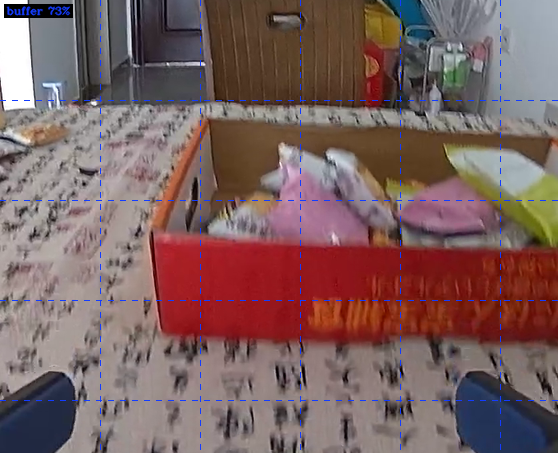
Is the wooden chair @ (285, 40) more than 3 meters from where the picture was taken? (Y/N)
N

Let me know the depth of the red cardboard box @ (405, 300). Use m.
approximately 0.32 meters

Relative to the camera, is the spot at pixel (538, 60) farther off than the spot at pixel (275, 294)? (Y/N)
Y

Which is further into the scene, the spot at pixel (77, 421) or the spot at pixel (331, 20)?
the spot at pixel (331, 20)

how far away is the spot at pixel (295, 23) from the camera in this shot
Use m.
approximately 1.30 meters

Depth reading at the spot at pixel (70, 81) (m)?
approximately 3.34 meters

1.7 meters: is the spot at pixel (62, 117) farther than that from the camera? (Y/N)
N

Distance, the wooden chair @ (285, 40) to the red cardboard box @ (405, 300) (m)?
approximately 1.08 meters

